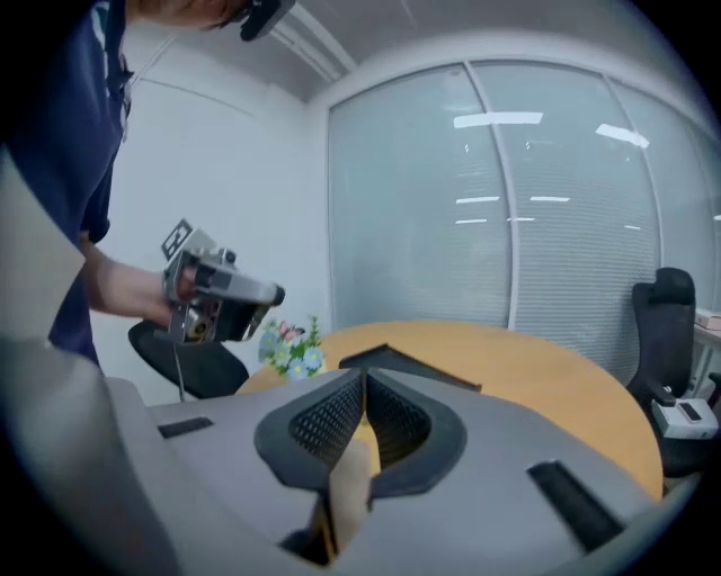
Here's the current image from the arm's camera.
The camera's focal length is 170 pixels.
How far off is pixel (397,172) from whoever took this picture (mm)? 873 mm
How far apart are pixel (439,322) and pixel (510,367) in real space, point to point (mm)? 440 mm
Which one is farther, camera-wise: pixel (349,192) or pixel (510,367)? pixel (349,192)
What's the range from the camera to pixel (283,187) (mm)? 1047 mm
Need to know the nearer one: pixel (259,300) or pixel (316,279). pixel (259,300)
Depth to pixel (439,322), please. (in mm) 797 mm
